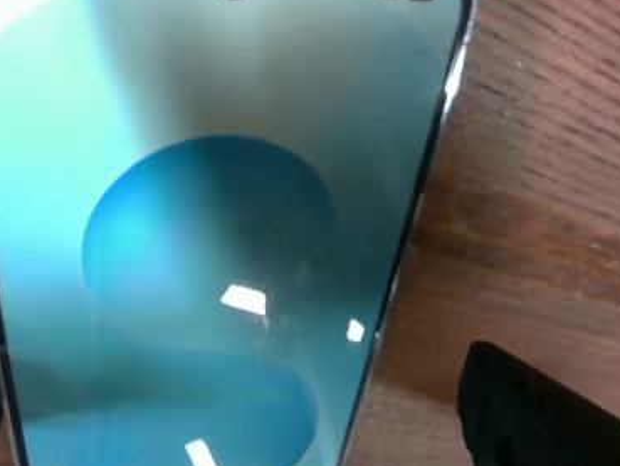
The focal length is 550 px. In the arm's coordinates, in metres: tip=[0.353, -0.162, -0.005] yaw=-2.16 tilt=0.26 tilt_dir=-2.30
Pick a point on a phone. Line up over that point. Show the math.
Phone: at (199, 78)
Where the gripper would land: (232, 364)
Error right in the image: about -0.005 m
Error up in the image: about 0.052 m
Image right, in the arm's axes = (cos(yaw), sin(yaw)) = (cos(-2.16), sin(-2.16)) = (-0.556, -0.831)
Image up, in the arm's axes = (-sin(yaw), cos(yaw)) = (0.831, -0.556)
Move = error right * image right + error up * image up = -0.005 * (-0.556, -0.831) + 0.052 * (0.831, -0.556) = (0.046, -0.025) m
Goal = tip + move = (0.353, -0.162) + (0.046, -0.025) = (0.399, -0.187) m
Distance to move = sqrt(0.046^2 + (-0.025)^2) = 0.052 m
Lined up already (within 0.02 m)? 0.052 >= 0.02, so no
